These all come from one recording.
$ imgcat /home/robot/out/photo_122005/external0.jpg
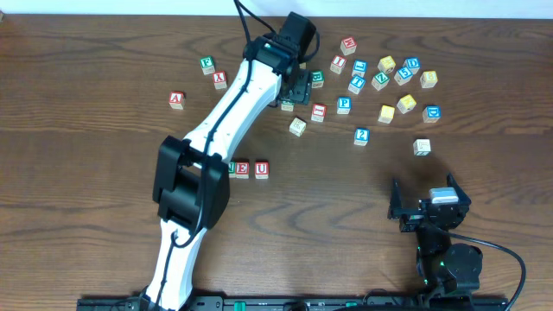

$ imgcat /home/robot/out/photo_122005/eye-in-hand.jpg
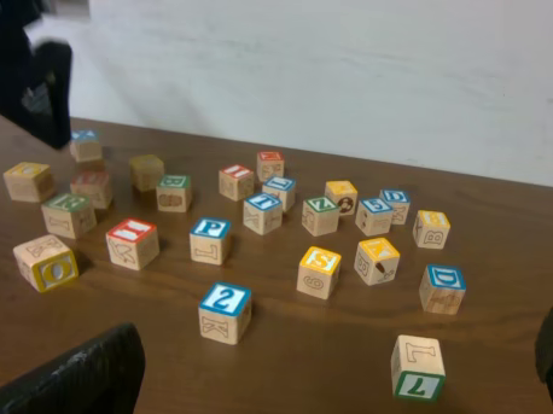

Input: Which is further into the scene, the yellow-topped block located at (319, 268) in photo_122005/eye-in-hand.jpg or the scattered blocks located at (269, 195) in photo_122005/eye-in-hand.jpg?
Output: The scattered blocks
